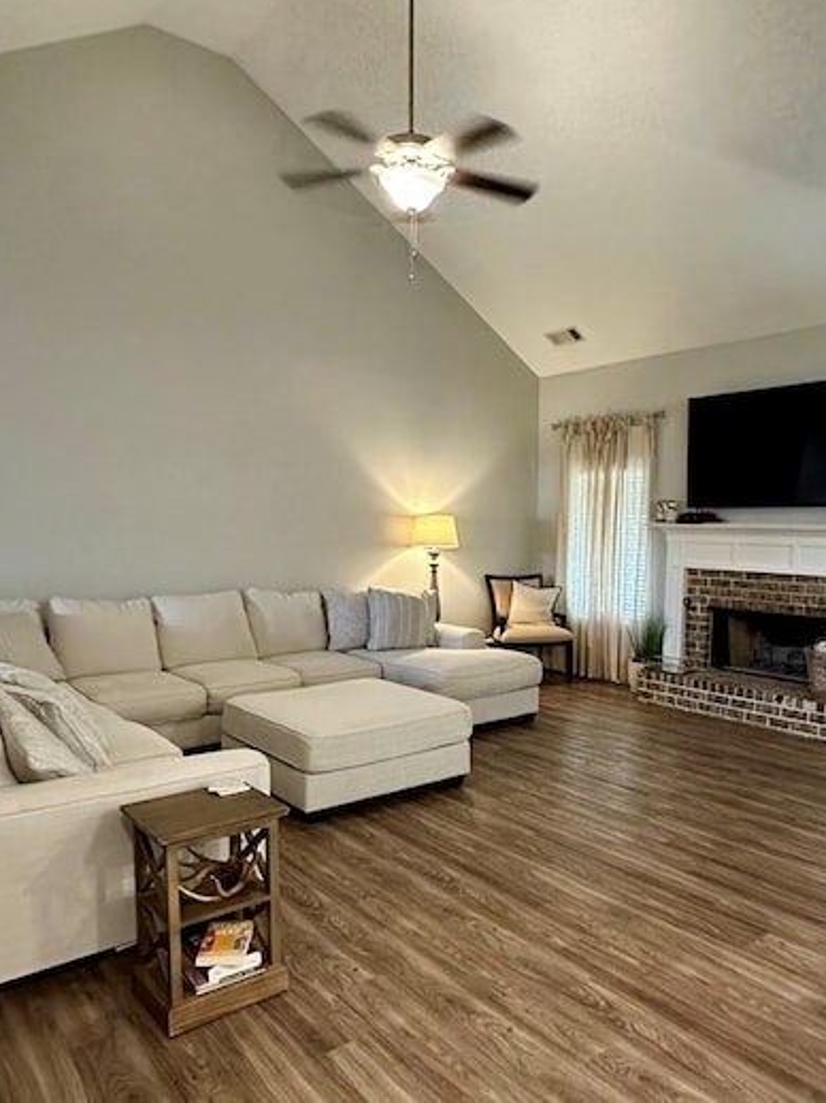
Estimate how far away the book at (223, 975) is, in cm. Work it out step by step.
Edge pixels: (186, 980), (262, 966)
Actual span ≈ 22.8 cm
Apparent span = √((262 - 186)² + (980 - 966)²) = 77 px
Focal length ≈ 760 px
Distance = focal length · actual span / apparent span = 760 · 22.8 / 77 = 225.0 cm
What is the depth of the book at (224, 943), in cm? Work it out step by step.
Edge pixels: (199, 942), (252, 942)
Actual span ≈ 15.8 cm
Apparent span = 252 - 199 = 53 px
Distance = focal length · actual span / apparent span = 760 · 15.8 / 53 = 226.6 cm
